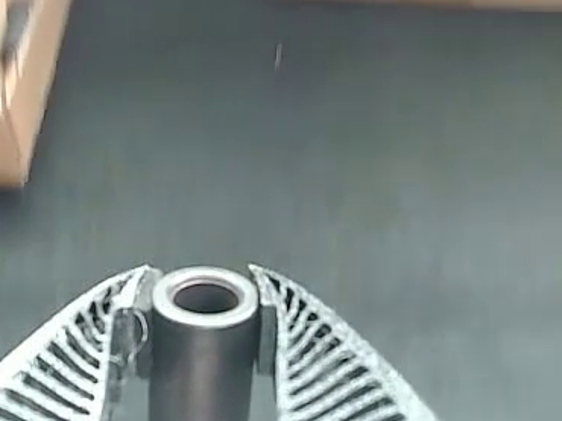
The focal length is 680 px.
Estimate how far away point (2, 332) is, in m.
0.223
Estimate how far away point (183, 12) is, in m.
0.344
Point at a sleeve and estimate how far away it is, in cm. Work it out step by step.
Pixel: (201, 403)
Edges: (148, 375), (252, 378)
Size in the image = √((252 - 148)² + (378 - 375)²) = 104 px
True size ≈ 1.9 cm
Depth = focal length · true size / size in the image = 680 · 1.9 / 104 = 12.4 cm
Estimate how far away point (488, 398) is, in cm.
22.1
